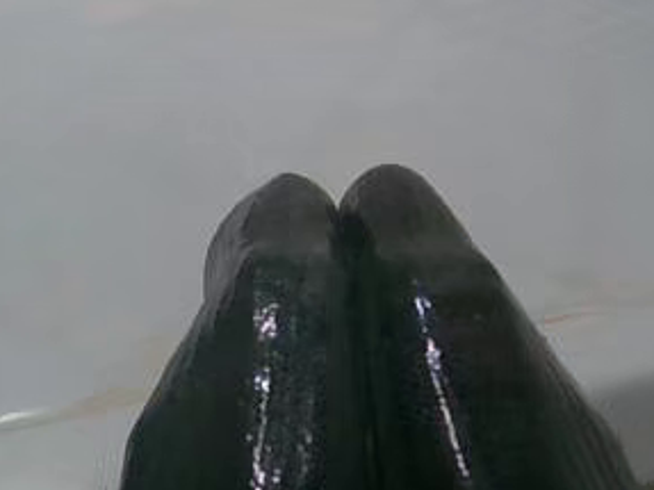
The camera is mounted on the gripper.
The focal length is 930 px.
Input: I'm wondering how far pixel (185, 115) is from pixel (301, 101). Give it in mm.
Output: About 58 millimetres
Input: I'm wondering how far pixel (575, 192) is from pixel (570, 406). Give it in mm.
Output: About 308 millimetres
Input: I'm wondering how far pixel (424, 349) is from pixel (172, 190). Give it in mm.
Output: About 295 millimetres
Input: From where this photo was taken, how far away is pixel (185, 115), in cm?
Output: About 42.4 centimetres
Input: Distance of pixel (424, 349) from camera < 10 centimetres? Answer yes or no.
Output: Yes
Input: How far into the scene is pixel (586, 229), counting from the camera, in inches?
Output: About 13.2 inches
